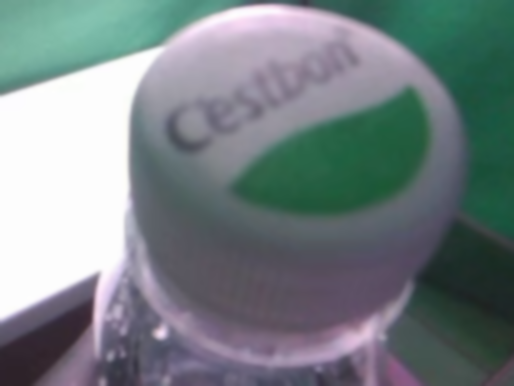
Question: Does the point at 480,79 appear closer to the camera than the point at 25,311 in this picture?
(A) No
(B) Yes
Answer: (A)

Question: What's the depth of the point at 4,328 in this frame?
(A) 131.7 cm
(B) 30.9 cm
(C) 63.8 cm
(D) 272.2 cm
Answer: (B)

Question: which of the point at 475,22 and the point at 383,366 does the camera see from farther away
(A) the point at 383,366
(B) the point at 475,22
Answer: (B)

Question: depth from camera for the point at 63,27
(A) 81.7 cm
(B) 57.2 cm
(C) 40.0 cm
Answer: (B)

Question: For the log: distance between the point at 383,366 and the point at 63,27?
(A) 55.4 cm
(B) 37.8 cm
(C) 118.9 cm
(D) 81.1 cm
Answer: (A)

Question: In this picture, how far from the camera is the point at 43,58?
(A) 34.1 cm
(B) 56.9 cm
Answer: (B)

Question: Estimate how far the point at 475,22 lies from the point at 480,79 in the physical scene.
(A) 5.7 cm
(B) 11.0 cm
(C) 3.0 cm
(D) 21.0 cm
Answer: (A)

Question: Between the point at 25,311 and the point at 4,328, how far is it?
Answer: 1.4 cm

